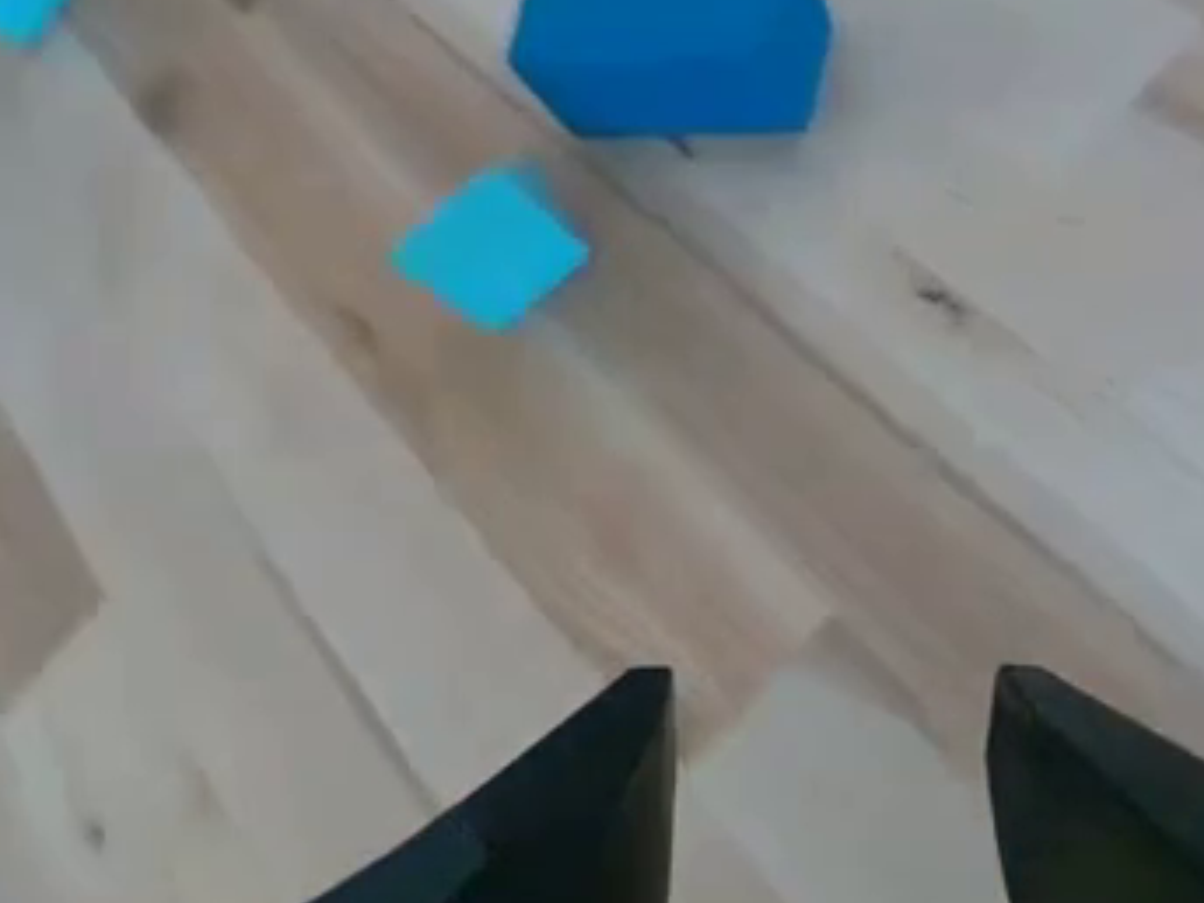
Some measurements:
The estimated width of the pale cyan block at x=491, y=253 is 0.032 m.
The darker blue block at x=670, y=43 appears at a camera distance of 0.232 m.
